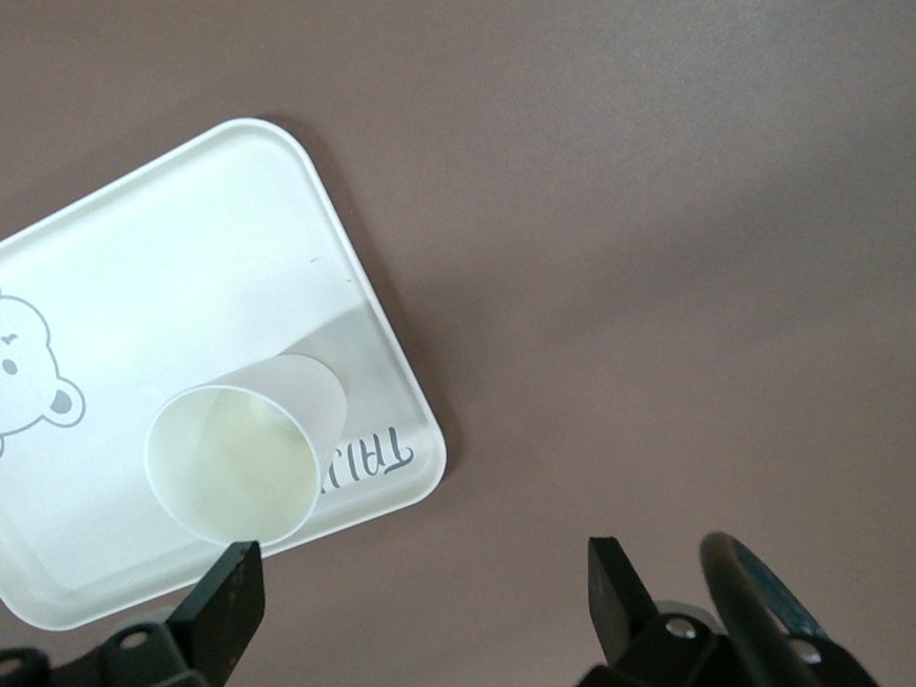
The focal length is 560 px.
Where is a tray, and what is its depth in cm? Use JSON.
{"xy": [211, 264], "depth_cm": 29.3}
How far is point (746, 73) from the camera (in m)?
0.255
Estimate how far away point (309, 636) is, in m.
0.354
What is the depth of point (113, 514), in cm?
33.9
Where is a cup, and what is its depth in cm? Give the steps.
Pixel: (221, 493)
Edge pixels: (222, 377), (285, 535)
Span in pixels = √((285 − 222)² + (535 − 377)²) = 170 px
Physical span ≈ 7.5 cm
Depth = focal length × physical span ÷ span in pixels = 560 × 7.5 ÷ 170 = 24.7 cm
